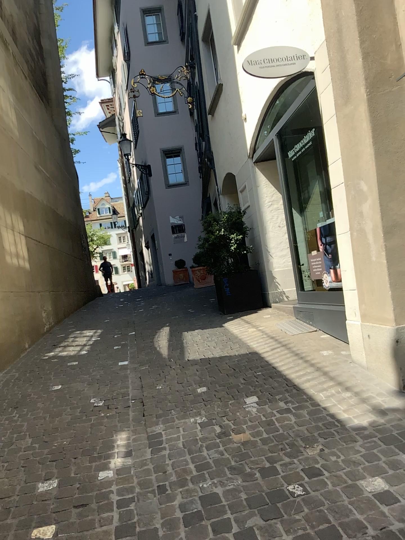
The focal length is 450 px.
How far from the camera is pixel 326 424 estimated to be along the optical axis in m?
2.84

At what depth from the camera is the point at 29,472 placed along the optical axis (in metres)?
2.72

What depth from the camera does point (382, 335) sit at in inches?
129

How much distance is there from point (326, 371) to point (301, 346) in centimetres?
79

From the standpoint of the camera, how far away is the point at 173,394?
3.78 m

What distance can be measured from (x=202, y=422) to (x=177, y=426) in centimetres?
18

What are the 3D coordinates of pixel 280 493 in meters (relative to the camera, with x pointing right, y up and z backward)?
(0.38, -1.11, -2.23)

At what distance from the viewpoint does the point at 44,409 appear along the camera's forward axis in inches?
148

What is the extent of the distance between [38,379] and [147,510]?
8.88 feet

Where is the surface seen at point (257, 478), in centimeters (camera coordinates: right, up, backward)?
(28, -111, -238)

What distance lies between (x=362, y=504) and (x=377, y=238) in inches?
70.5

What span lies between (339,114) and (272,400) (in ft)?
7.38

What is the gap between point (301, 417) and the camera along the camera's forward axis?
2973 millimetres

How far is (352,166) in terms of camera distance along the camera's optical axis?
136 inches

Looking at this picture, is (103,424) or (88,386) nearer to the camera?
(103,424)

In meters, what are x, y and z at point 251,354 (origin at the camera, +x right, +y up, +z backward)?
(0.47, -0.85, -4.47)

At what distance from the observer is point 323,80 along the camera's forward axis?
384 cm

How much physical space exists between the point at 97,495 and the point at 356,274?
237cm

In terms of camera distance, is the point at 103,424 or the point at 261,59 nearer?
the point at 103,424

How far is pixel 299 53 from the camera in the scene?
408 centimetres
